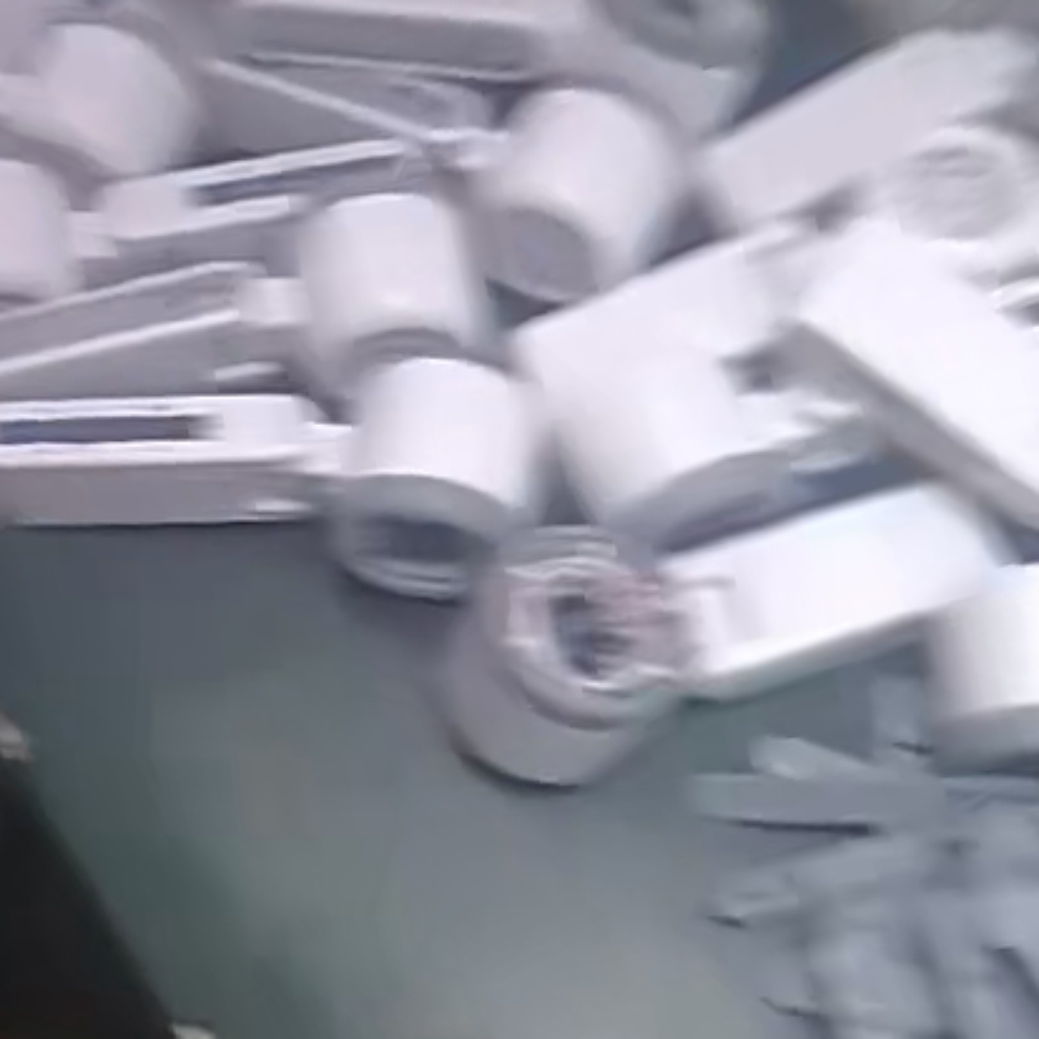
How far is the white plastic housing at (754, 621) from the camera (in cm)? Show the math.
Edges: (446, 717), (950, 490)
Actual span ≈ 16.0 cm
Apparent span = √((950 − 446)² + (717 − 490)²) = 553 px
Focal length ≈ 1510 px
Depth = focal length × actual span ÷ apparent span = 1510 × 16.0 ÷ 553 = 43.7 cm
